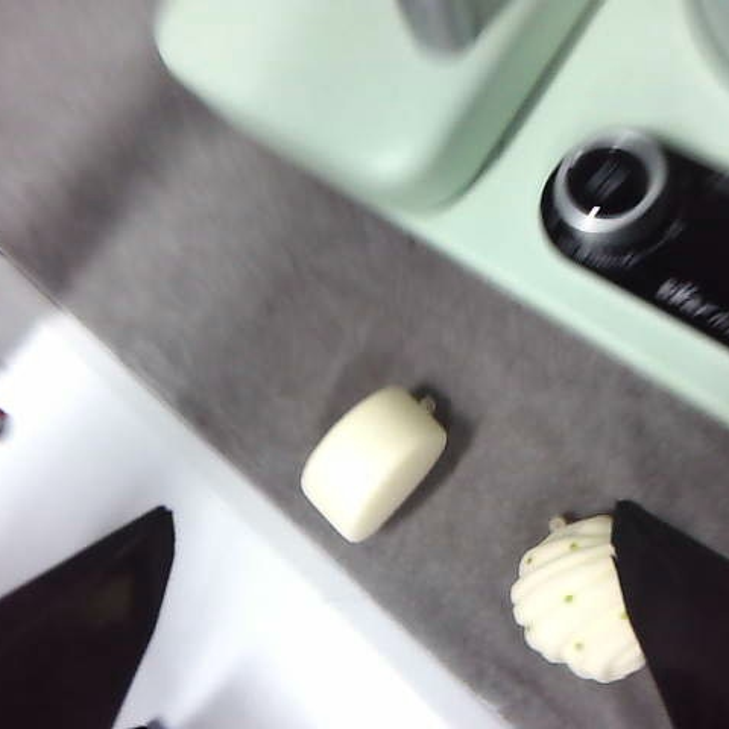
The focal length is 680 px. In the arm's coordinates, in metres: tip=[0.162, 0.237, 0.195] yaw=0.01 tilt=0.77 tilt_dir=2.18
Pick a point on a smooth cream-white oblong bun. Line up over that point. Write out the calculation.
Smooth cream-white oblong bun: pixel (374, 462)
Spot straight below the gripper: (584, 531)
Offset right in the image ≈ -0.078 m
Offset up in the image ≈ 0.026 m
Image right, in the arm's axes = (cos(yaw), sin(yaw)) = (cos(0.01), sin(0.01)) = (1.000, 0.010)
Image up, in the arm's axes = (-sin(yaw), cos(yaw)) = (-0.010, 1.000)
Move = offset right × image right + offset up × image up = -0.078 × (1.000, 0.010) + 0.026 × (-0.010, 1.000) = (-0.078, 0.025) m
New position = tip + move = (0.162, 0.237) + (-0.078, 0.025) = (0.084, 0.262) m
Distance to move = √((-0.078)² + 0.025²) = 0.082 m
Lined up already (within 0.02 m)? 0.082 ≥ 0.02, so no
